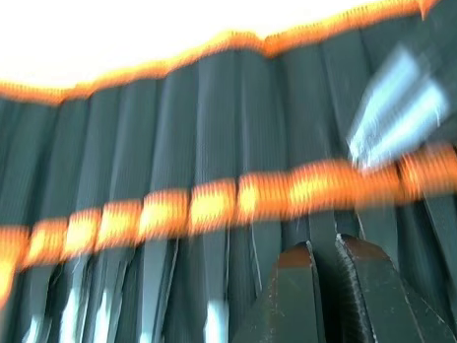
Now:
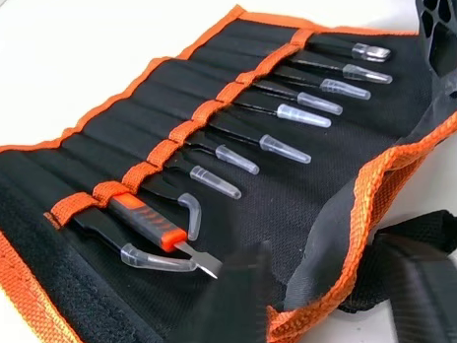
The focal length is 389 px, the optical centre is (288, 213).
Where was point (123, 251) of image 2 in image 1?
out of view
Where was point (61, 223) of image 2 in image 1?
out of view
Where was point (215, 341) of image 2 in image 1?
on the gripper
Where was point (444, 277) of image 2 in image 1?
on the gripper
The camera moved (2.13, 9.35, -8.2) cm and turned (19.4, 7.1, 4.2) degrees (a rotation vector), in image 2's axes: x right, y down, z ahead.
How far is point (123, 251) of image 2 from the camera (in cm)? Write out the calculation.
Match in image 1: out of view, so can't triangulate
Depth ~ 12.7 cm
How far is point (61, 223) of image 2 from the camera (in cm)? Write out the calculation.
Match in image 1: out of view, so can't triangulate
Depth ~ 13.5 cm
